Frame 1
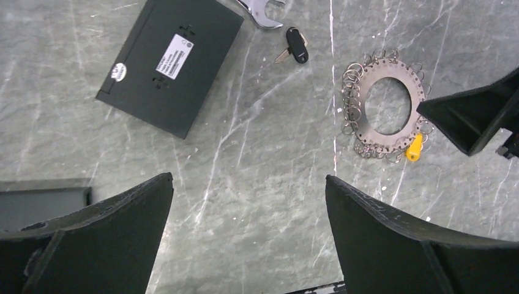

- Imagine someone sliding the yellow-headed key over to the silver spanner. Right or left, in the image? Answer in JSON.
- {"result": "left"}
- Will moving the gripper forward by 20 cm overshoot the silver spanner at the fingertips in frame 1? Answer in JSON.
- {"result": false}
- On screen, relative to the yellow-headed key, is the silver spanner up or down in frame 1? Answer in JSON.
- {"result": "up"}
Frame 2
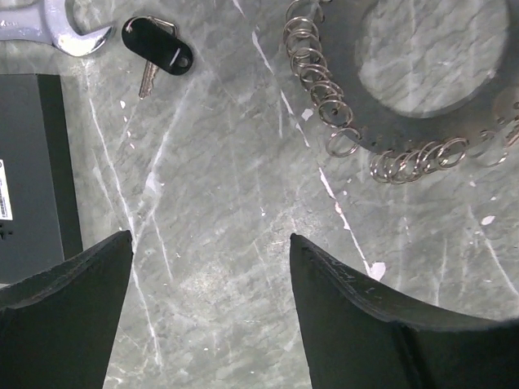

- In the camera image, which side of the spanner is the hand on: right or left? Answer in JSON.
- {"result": "right"}
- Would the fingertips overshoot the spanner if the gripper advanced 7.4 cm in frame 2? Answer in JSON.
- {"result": false}
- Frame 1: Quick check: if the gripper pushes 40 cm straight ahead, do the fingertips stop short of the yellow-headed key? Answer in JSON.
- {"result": false}
